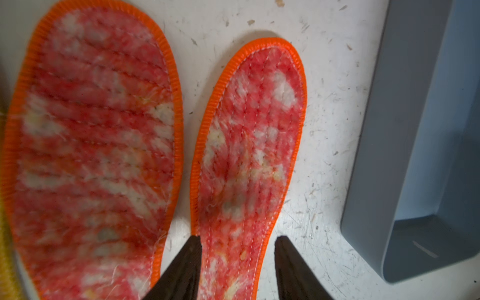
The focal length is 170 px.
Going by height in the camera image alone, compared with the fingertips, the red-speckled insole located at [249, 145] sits higher.
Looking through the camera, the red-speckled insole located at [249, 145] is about 4.4 inches away.
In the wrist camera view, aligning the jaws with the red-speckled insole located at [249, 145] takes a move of 0.3 inches right and 1.6 inches up.
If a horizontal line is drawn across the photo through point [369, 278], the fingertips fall above it.
